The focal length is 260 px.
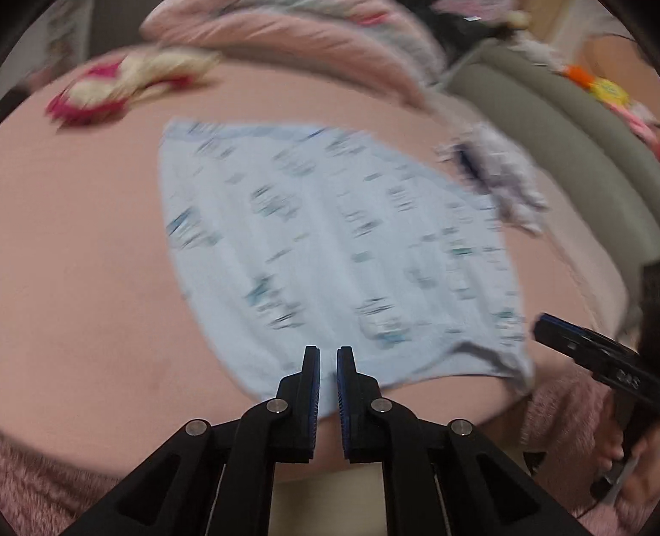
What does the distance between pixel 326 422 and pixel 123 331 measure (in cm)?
13.2

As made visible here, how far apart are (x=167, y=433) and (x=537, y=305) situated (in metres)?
0.43

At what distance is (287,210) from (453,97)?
1.33 metres

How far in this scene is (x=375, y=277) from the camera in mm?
196

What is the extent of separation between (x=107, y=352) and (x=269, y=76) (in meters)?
0.63

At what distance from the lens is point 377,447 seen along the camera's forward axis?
0.07m

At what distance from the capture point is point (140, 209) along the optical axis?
0.564 ft

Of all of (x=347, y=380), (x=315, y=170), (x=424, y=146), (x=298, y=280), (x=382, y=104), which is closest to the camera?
(x=347, y=380)

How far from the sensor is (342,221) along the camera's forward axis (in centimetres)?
22.3

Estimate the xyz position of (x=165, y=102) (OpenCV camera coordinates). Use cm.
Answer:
(-25.7, -26.7, 29.4)

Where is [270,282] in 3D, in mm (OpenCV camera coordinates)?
(-39, 9, 167)

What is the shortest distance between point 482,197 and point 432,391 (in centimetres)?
38.9

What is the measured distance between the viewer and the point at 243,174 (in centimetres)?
22.5

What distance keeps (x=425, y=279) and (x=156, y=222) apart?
0.23 m

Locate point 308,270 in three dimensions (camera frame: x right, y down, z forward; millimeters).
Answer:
(-15, 2, 181)

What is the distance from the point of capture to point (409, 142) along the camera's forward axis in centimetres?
45.6

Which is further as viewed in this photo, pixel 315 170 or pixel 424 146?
pixel 424 146

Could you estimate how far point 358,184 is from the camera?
27.0 centimetres

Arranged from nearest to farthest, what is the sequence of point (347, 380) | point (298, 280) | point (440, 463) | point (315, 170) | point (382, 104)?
point (440, 463), point (347, 380), point (298, 280), point (315, 170), point (382, 104)

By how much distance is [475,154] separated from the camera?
0.43 metres

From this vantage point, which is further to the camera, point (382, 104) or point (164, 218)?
point (382, 104)

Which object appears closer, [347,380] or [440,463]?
[440,463]

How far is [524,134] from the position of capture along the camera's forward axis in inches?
31.52
